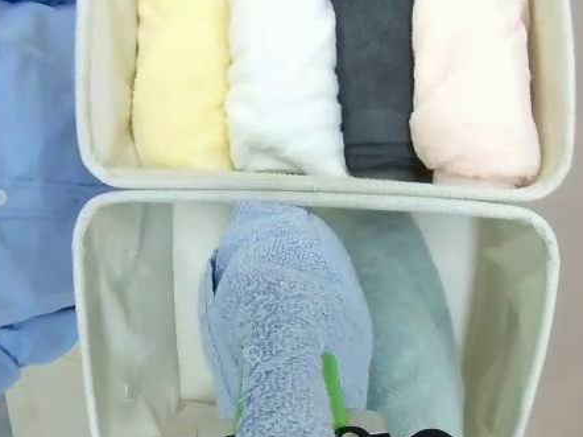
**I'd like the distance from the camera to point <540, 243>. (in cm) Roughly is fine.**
24

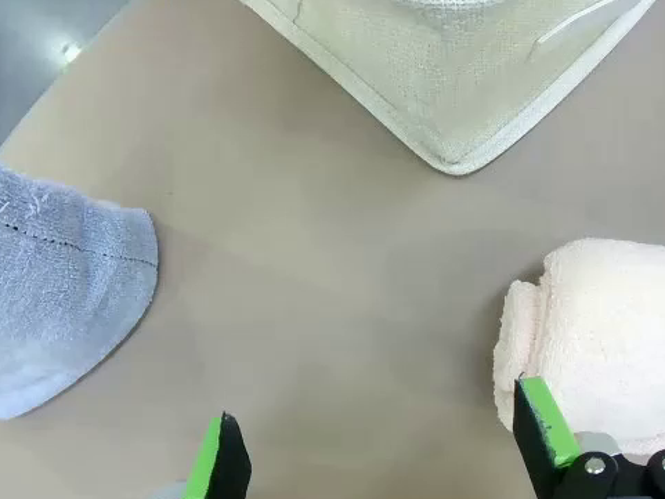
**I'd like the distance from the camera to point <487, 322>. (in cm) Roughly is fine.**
24

